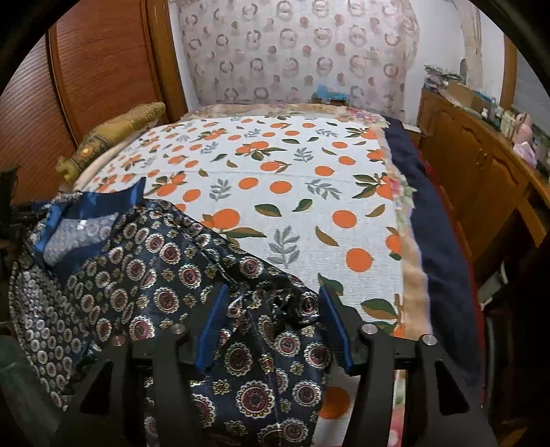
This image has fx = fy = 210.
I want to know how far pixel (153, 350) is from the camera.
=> 2.5 inches
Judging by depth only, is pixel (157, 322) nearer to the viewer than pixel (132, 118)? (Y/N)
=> Y
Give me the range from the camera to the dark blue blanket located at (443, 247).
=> 16.7 inches
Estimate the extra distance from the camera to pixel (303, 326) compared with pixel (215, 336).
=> 1.3 inches
